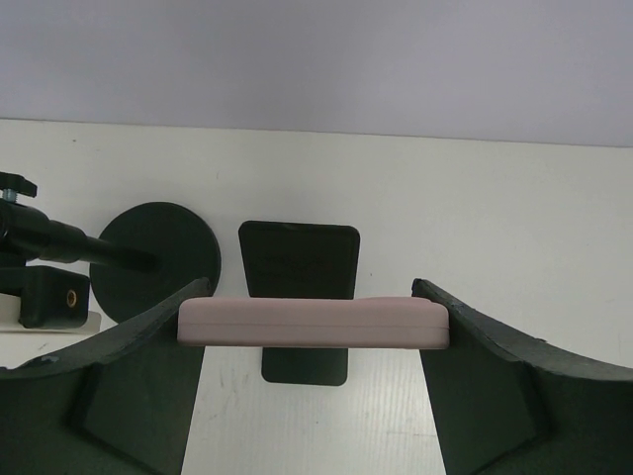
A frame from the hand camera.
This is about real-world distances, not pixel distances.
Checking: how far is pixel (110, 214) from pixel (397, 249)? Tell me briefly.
Just about 26 cm.
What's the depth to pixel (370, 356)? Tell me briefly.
I'd estimate 32 cm.
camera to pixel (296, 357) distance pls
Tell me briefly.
I'd estimate 32 cm.
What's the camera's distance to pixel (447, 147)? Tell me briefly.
Around 36 cm.
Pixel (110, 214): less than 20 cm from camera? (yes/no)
No
